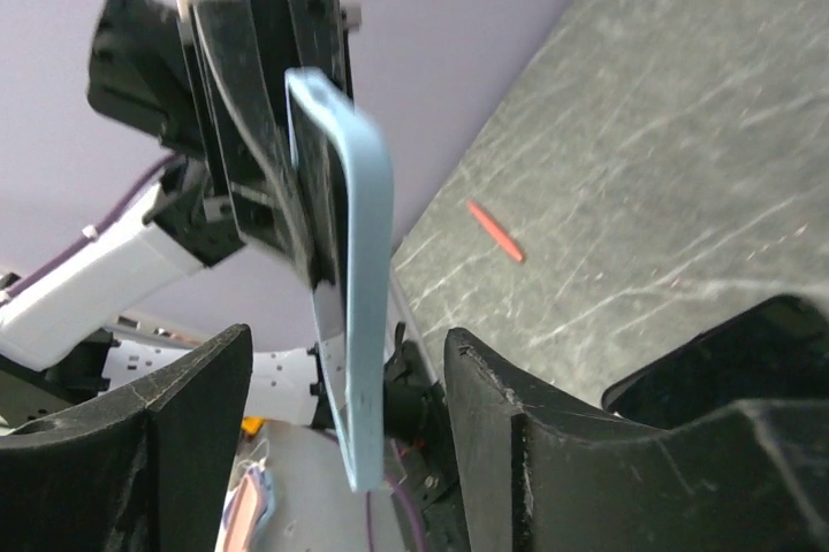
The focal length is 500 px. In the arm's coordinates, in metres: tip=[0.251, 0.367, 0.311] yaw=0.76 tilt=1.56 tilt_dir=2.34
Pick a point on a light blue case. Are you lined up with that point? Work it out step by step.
Light blue case: pixel (350, 131)
Going straight down, the gripper lands at: (807, 496)
Gap right in the picture: about 0.048 m, after correcting for the viewing angle (in raw pixels, the point is left of the landing spot)
Gap up in the picture: about 0.020 m
Picture right, in the arm's axes = (cos(yaw), sin(yaw)) = (cos(0.76), sin(0.76)) = (0.725, 0.689)
Picture up, in the arm's axes = (-sin(yaw), cos(yaw)) = (-0.689, 0.725)
Move = gap right * picture right + gap up * picture up = 0.048 * (0.725, 0.689) + 0.020 * (-0.689, 0.725) = (0.021, 0.048) m
Goal = tip + move = (0.251, 0.367) + (0.021, 0.048) = (0.272, 0.415) m
Length of the move = sqrt(0.021^2 + 0.048^2) = 0.052 m
Lined up (within 0.02 m)? 0.052 >= 0.02, so no
